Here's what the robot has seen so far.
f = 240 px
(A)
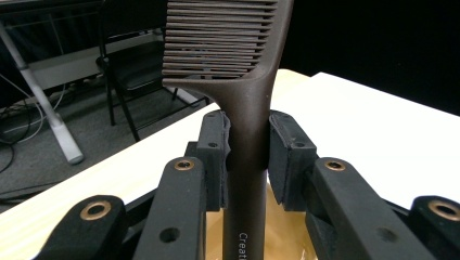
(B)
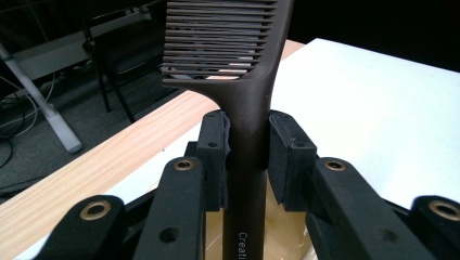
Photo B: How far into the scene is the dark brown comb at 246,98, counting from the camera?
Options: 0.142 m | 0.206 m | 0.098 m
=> 0.098 m
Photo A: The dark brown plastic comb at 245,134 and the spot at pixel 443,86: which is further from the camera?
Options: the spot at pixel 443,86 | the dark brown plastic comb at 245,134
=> the spot at pixel 443,86
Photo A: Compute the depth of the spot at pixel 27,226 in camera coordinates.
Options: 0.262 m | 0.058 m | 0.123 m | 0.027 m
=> 0.262 m
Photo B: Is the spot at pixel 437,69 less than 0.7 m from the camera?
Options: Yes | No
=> Yes
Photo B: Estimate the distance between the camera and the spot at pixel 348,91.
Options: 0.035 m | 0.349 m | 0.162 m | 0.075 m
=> 0.349 m
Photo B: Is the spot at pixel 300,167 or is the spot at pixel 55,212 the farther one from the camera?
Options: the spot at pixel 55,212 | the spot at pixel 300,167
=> the spot at pixel 55,212
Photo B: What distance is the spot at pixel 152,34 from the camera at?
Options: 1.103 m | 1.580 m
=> 1.103 m
